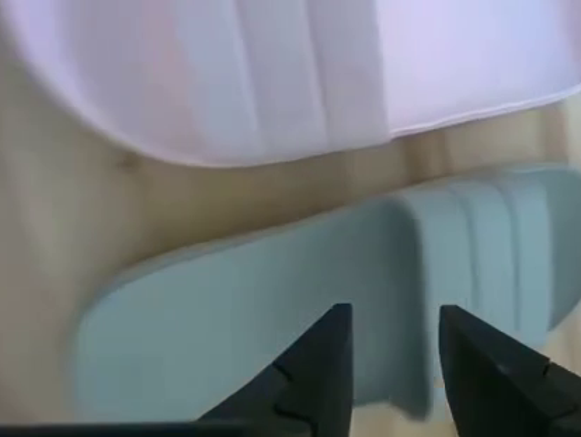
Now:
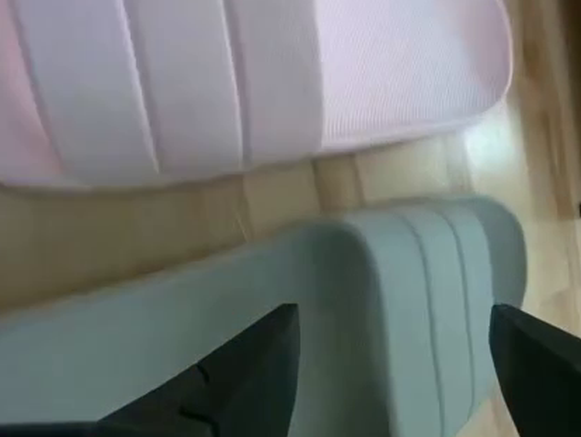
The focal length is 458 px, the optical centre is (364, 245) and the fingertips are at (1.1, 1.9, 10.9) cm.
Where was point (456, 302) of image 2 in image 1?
[504, 277]
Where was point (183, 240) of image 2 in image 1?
[296, 199]
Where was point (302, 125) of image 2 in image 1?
[373, 124]
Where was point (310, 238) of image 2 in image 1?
[378, 210]
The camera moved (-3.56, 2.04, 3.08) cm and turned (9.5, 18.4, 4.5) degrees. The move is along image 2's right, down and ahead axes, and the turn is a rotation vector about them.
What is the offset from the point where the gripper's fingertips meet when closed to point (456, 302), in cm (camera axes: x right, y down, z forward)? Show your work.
Same point in image 1: (504, 277)
Lens distortion: small
Corrected for the turn = (504, 277) rotated by (-9.5, -18.4, -4.5) degrees = (359, 347)
Shift in x = 359 − 456 = -97 px
Pixels from centre = 359 − 364 = -5 px
Depth = (focal length × move right − pixels from centre × move ahead) ÷ shift = (458 × (-3.56) − (-5) × 3.08) ÷ (-97) = (-1630.48 − (-15.4)) ÷ (-97) = -1615.08 ÷ (-97) = 16.7 cm
Right of the camera = (x − centre x) × depth ÷ focal length = (456 − 364) × 16.7 ÷ 458 = 3.4 cm
Down from the camera = (y − centre y) × depth ÷ focal length = (302 − 245) × 16.7 ÷ 458 = 2.1 cm
From the fingertips = (right, down, depth) − fingertips = (3.4, 2.1, 16.7) − (1.1, 1.9, 10.9) = (2.3, 0.2, 5.8) cm
Is that point where the fingertips would close? no
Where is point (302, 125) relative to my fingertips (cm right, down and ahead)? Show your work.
Same point in image 1: (373, 124)
Lens distortion: small
Corrected for the turn = (373, 124) rotated by (-9.5, -18.4, -4.5) degrees = (216, 205)
Shift in x = 216 − 302 = -86 px
Pixels from centre = 216 − 364 = -148 px
Depth = (focal length × move right − pixels from centre × move ahead) ÷ shift = (458 × (-3.56) − (-148) × 3.08) ÷ (-86) = (-1630.48 − (-455.84)) ÷ (-86) = -1174.64 ÷ (-86) = 13.7 cm
Right of the camera = (x − centre x) × depth ÷ focal length = (302 − 364) × 13.7 ÷ 458 = -1.9 cm
Down from the camera = (y − centre y) × depth ÷ focal length = (125 − 245) × 13.7 ÷ 458 = -3.6 cm
From the fingertips = (right, down, depth) − fingertips = (-1.9, -3.6, 13.7) − (1.1, 1.9, 10.9) = (-3.0, -5.5, 2.8) cm
Is that point where the fingertips would close? no
